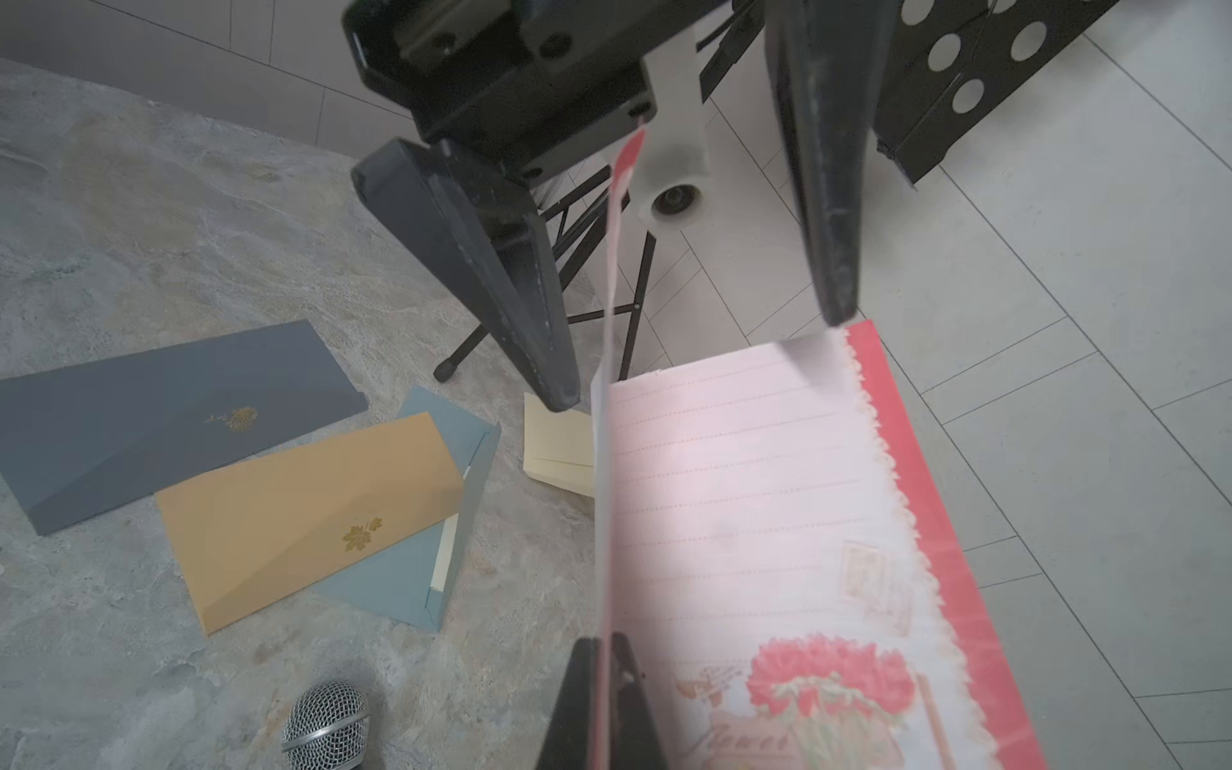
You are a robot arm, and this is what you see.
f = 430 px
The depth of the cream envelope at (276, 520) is 35 centimetres.
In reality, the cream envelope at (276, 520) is 11 centimetres wide.
